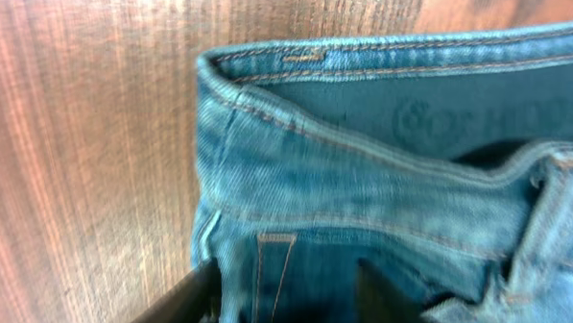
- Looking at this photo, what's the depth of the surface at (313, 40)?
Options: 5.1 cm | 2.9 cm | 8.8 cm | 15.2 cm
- 8.8 cm
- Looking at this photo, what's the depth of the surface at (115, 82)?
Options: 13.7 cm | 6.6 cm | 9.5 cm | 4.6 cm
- 9.5 cm
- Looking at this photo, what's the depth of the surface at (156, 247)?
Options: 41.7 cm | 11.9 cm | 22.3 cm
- 11.9 cm
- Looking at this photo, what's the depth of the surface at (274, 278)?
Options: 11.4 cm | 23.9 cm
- 11.4 cm
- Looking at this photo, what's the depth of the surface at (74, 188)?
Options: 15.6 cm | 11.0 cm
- 11.0 cm
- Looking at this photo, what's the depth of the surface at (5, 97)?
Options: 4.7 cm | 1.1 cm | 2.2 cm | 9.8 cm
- 9.8 cm
